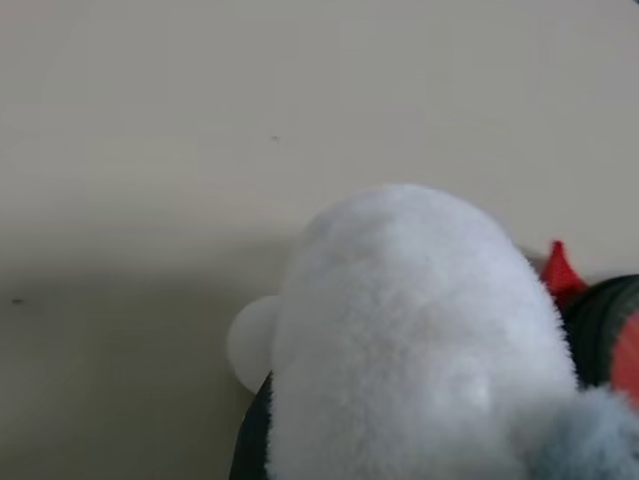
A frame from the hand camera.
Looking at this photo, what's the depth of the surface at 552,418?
About 6.6 centimeters.
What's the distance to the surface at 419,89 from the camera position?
About 23.9 centimeters.
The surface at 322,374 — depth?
About 7.3 centimeters.
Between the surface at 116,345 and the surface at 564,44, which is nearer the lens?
The surface at 116,345.
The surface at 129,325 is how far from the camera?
About 12.4 centimeters.
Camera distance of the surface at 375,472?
About 6.2 centimeters.
